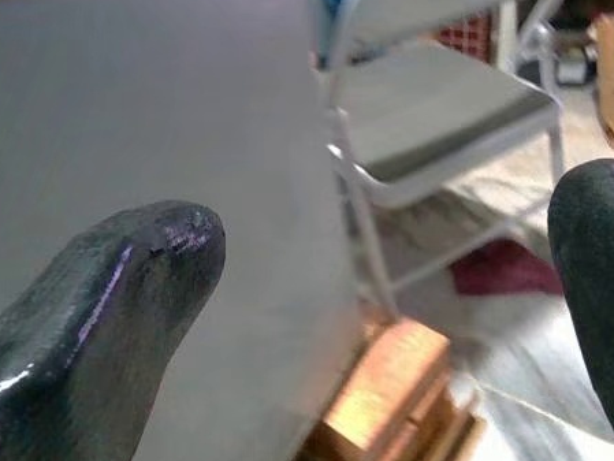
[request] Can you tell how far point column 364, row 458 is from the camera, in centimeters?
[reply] 72.6cm or so.
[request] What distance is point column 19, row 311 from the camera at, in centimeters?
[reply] Roughly 6.8cm.
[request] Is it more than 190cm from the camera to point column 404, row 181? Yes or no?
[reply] no
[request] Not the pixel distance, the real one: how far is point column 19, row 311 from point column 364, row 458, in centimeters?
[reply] 72.4cm or so.
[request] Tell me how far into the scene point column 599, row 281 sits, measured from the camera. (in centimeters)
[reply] It's roughly 8.0cm from the lens.
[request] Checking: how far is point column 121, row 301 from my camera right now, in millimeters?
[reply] 71mm or so.
